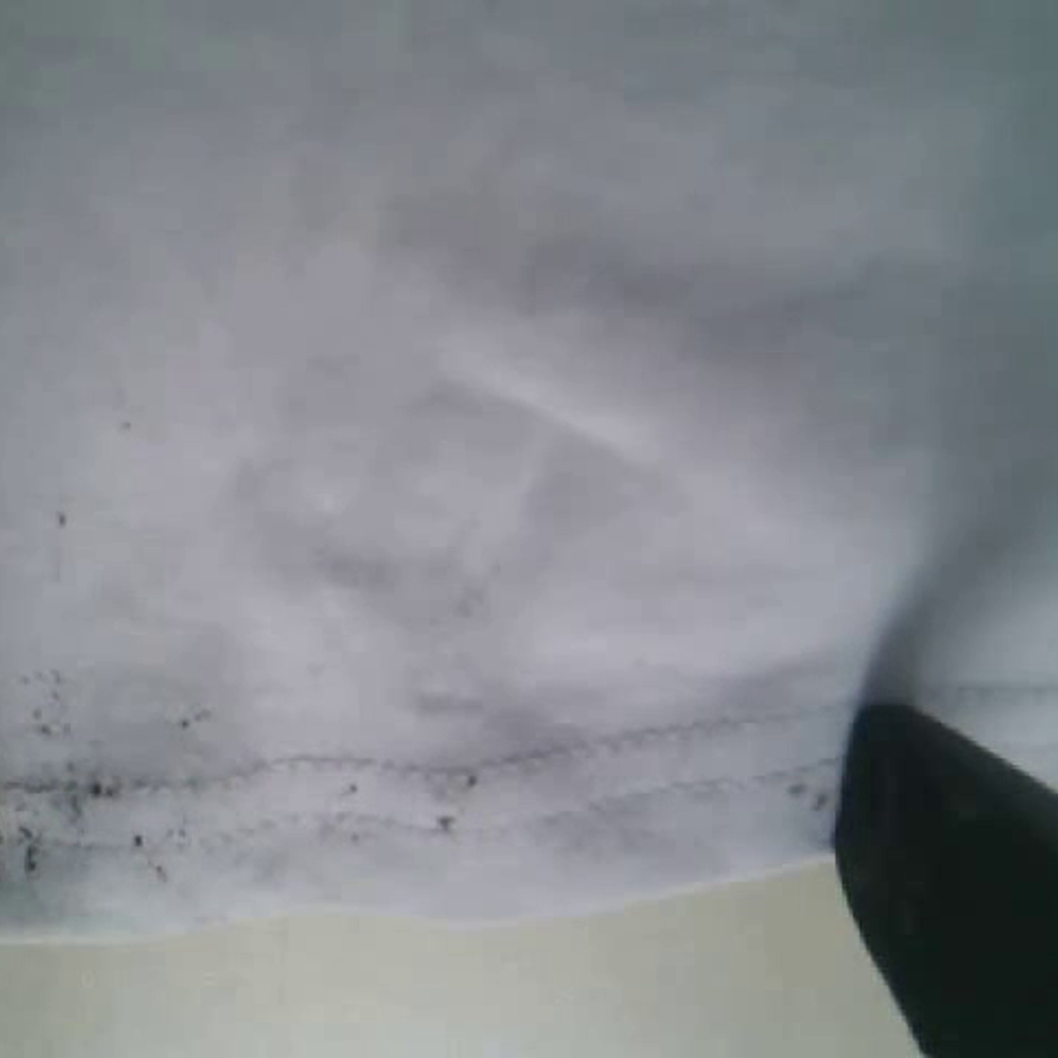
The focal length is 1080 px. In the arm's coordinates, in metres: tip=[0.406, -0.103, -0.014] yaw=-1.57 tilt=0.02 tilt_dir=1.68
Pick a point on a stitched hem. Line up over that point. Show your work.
Stitched hem: pixel (415, 794)
Spot straight below the gripper: (423, 755)
Error right in the picture ≈ 0.000 m
Error up in the picture ≈ -0.005 m
Picture right, in the arm's axes = (cos(yaw), sin(yaw)) = (cos(-1.57), sin(-1.57)) = (0.001, -1.000)
Picture up, in the arm's axes = (-sin(yaw), cos(yaw)) = (1.000, 0.001)
Move = error right × picture right + error up × picture up = 0.000 × (0.001, -1.000) + (-0.005) × (1.000, 0.001) = (-0.005, 0.000) m
Target = tip + move = (0.406, -0.103) + (-0.005, 0.000) = (0.401, -0.103) m
Distance to move = √((-0.005)² + 0.000²) = 0.005 m
Already lined up (within 0.02 m)? 0.005 < 0.02, so yes
